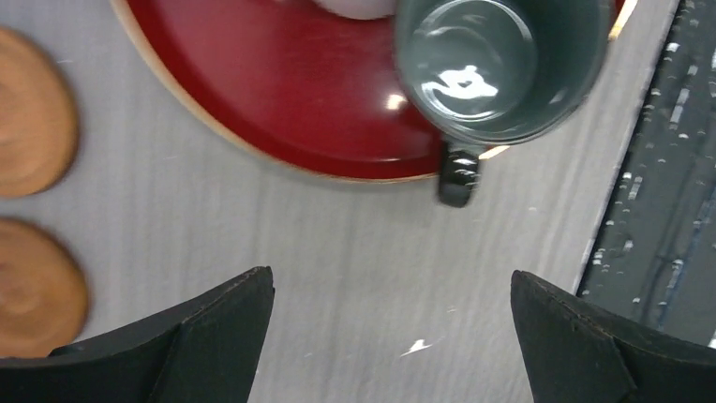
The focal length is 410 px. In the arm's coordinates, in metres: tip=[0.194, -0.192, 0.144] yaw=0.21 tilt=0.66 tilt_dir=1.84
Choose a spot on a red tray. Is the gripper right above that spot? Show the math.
Red tray: pixel (274, 67)
Spot straight below the gripper: (401, 213)
Error right in the picture: about -0.080 m
Error up in the picture: about 0.093 m
Picture right, in the arm's axes = (cos(yaw), sin(yaw)) = (cos(0.21), sin(0.21)) = (0.978, 0.208)
Picture up, in the arm's axes = (-sin(yaw), cos(yaw)) = (-0.208, 0.978)
Move = error right * picture right + error up * picture up = -0.080 * (0.978, 0.208) + 0.093 * (-0.208, 0.978) = (-0.098, 0.074) m
New position = tip + move = (0.194, -0.192) + (-0.098, 0.074) = (0.096, -0.118) m
Distance to move = sqrt((-0.098)^2 + 0.074^2) = 0.123 m
Lined up (within 0.02 m)? 0.123 >= 0.02, so no
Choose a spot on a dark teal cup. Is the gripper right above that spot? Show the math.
Dark teal cup: pixel (500, 58)
Spot straight below the gripper: (401, 213)
Error right in the picture: about 0.058 m
Error up in the picture: about 0.097 m
Picture right, in the arm's axes = (cos(yaw), sin(yaw)) = (cos(0.21), sin(0.21)) = (0.978, 0.208)
Picture up, in the arm's axes = (-sin(yaw), cos(yaw)) = (-0.208, 0.978)
Move = error right * picture right + error up * picture up = 0.058 * (0.978, 0.208) + 0.097 * (-0.208, 0.978) = (0.037, 0.107) m
New position = tip + move = (0.194, -0.192) + (0.037, 0.107) = (0.231, -0.085) m
Distance to move = sqrt(0.037^2 + 0.107^2) = 0.113 m
Lined up (within 0.02 m)? 0.113 >= 0.02, so no
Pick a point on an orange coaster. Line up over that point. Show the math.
Orange coaster: pixel (37, 105)
Spot straight below the gripper: (401, 213)
Error right in the picture: about -0.233 m
Error up in the picture: about 0.070 m
Picture right, in the arm's axes = (cos(yaw), sin(yaw)) = (cos(0.21), sin(0.21)) = (0.978, 0.208)
Picture up, in the arm's axes = (-sin(yaw), cos(yaw)) = (-0.208, 0.978)
Move = error right * picture right + error up * picture up = -0.233 * (0.978, 0.208) + 0.070 * (-0.208, 0.978) = (-0.242, 0.020) m
New position = tip + move = (0.194, -0.192) + (-0.242, 0.020) = (-0.048, -0.172) m
Distance to move = sqrt((-0.242)^2 + 0.020^2) = 0.243 m
Lined up to begin with (within 0.02 m)? 0.243 >= 0.02, so no
